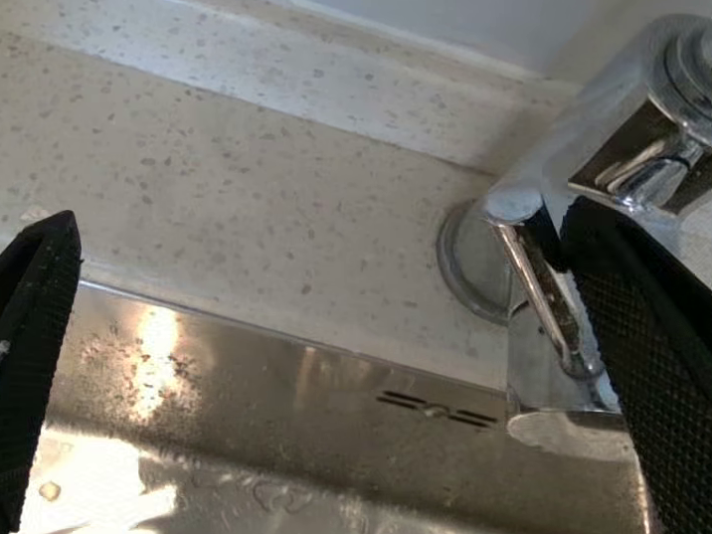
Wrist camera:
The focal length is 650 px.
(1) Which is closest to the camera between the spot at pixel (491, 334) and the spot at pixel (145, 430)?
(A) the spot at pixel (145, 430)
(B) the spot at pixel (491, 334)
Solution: B
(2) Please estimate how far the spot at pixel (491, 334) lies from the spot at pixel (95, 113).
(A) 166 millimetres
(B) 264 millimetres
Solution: A
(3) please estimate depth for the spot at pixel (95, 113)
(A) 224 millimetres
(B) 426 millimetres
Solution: A
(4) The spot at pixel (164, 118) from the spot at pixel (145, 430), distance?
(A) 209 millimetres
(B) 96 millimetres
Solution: A
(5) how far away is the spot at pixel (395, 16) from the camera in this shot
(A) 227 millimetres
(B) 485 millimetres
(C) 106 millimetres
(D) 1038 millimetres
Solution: A
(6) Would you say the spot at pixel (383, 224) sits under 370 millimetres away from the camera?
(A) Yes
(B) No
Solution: A
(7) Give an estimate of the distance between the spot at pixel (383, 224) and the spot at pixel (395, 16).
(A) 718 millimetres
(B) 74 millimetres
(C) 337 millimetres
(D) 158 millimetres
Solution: B
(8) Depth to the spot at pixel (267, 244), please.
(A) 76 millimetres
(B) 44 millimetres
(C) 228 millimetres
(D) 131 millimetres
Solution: C
